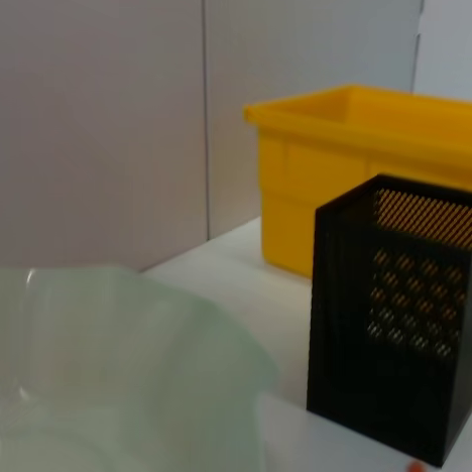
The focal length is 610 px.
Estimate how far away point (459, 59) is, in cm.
74.9
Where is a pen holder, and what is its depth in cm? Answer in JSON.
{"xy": [409, 312], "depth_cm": 25.7}
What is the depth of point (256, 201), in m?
0.539
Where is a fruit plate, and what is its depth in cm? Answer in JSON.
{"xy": [111, 371], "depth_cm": 30.0}
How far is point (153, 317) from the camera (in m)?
0.295
